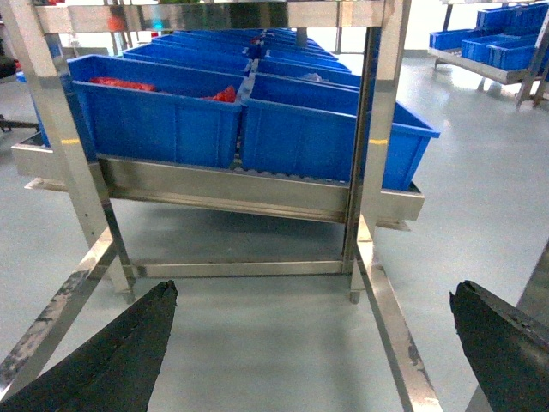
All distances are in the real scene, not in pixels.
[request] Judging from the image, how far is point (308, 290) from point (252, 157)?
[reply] approximately 376 mm
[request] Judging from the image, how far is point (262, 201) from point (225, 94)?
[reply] approximately 373 mm
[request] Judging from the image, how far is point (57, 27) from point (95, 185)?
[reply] approximately 289 mm
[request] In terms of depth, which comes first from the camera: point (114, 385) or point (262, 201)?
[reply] point (114, 385)
